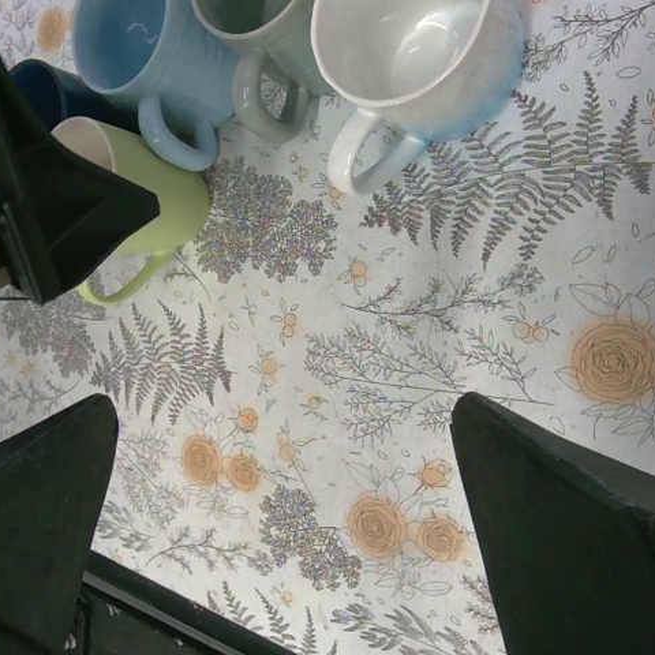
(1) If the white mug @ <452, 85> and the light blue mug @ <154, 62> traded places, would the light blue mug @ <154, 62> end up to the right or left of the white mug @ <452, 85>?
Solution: Right.
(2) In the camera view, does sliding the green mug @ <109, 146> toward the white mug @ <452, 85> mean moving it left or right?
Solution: Right.
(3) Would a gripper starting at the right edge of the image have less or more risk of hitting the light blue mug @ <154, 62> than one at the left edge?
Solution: Less.
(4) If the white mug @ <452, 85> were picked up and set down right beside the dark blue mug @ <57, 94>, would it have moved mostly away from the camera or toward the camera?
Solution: Away from the camera.
